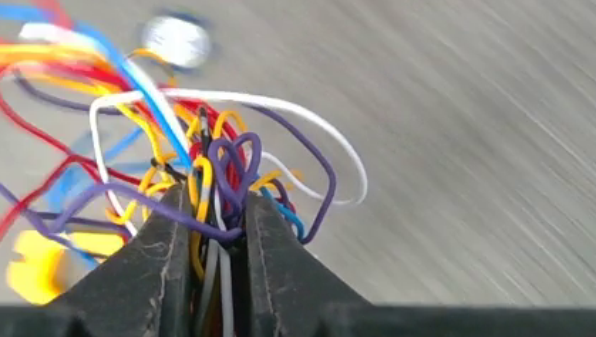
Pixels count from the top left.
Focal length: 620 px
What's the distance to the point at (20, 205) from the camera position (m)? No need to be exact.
Depth: 0.36 m.
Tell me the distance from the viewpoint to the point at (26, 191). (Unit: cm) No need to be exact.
It's about 36 cm away.
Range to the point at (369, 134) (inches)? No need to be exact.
It's about 13 in away.
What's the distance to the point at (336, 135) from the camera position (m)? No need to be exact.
0.34 m or so.
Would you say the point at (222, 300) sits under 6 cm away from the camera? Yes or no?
No
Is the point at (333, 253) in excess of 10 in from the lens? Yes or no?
Yes
